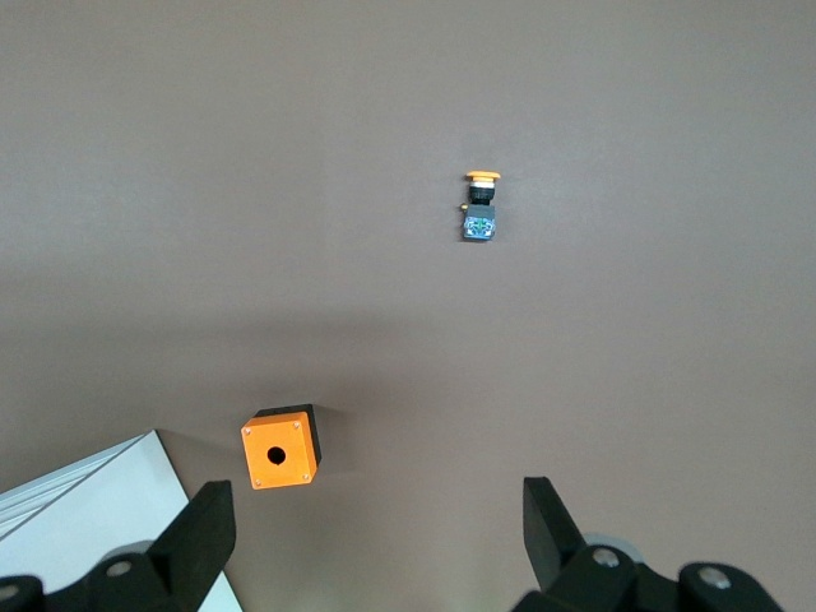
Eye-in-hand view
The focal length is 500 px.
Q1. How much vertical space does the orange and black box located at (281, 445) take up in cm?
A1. I'd say 6.3 cm.

